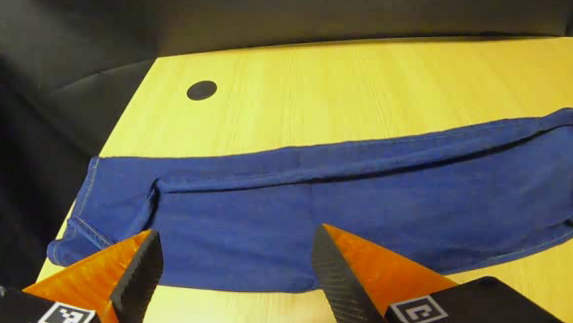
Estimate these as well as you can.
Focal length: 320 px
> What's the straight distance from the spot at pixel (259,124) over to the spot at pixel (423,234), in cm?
approx. 27.7 cm
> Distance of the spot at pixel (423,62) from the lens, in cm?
approx. 49.7 cm
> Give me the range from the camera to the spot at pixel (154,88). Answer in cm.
approx. 54.6 cm
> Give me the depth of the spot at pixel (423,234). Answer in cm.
approx. 31.0 cm
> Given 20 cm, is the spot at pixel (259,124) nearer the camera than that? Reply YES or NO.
NO
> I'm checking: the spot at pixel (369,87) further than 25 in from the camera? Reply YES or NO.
NO
